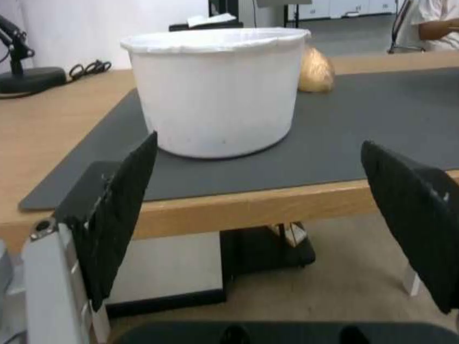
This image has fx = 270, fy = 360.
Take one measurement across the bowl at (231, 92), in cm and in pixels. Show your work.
Physical size ≈ 17.8 cm
Edges: (139, 98), (296, 89)
Size in the image = √((296 − 139)² + (98 − 89)²) = 157 px
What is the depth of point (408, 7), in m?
2.10
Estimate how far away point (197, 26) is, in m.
0.69
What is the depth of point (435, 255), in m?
0.08
